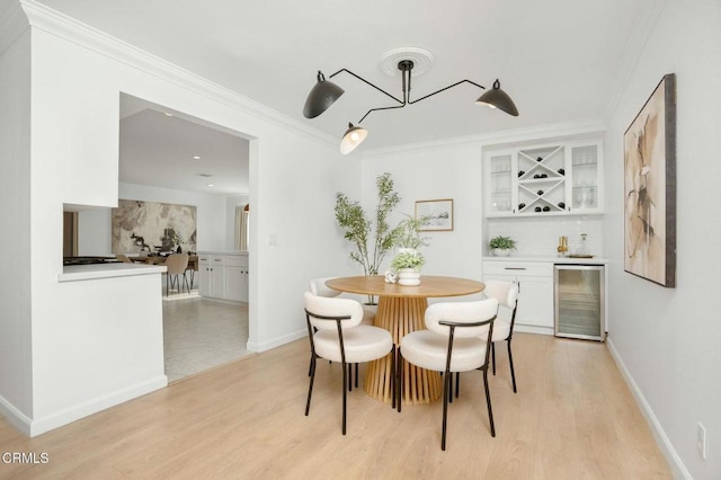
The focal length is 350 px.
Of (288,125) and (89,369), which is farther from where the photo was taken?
(288,125)

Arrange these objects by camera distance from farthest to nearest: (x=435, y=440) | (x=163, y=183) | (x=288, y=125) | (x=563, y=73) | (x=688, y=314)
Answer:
(x=163, y=183) > (x=288, y=125) > (x=563, y=73) > (x=435, y=440) > (x=688, y=314)

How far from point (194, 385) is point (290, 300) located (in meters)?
1.44

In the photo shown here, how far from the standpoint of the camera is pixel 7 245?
2268 millimetres

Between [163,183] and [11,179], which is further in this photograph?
[163,183]

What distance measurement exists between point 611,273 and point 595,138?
66.2 inches

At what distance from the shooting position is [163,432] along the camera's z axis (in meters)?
2.11

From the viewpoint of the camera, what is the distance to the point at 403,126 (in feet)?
13.9

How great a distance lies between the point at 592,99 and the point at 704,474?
3.18 meters

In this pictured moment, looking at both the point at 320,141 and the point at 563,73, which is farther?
the point at 320,141

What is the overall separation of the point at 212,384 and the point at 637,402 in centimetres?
314

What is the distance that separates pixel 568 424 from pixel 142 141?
576cm

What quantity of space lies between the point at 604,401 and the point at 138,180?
9024 mm

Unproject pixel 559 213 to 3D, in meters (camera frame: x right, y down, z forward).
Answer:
(2.50, -0.33, 4.41)

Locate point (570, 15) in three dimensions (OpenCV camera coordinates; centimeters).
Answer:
(127, -136, 212)

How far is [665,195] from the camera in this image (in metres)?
1.75

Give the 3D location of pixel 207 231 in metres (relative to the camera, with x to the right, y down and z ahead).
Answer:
(-4.43, -0.25, 10.16)

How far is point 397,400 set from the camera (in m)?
2.39

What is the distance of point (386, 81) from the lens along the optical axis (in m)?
2.98

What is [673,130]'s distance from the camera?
5.61 ft

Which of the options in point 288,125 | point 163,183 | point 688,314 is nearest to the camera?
point 688,314

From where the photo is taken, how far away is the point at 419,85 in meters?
3.04

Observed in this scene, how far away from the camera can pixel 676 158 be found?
1699 millimetres
